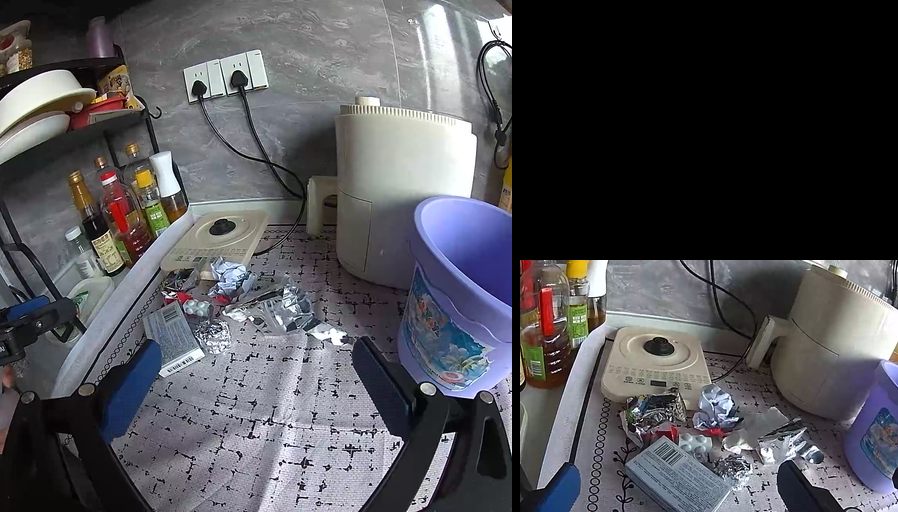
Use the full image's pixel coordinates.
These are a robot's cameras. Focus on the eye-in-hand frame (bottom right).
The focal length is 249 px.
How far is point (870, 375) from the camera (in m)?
0.343
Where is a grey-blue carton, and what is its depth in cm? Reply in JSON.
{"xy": [677, 482], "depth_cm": 24.9}
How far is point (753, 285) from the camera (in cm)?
47.8
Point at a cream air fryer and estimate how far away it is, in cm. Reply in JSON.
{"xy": [835, 346], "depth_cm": 33.5}
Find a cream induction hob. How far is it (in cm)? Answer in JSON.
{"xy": [655, 364], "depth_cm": 41.0}
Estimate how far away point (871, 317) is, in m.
0.286
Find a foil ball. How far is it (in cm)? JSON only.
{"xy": [733, 469], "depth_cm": 25.9}
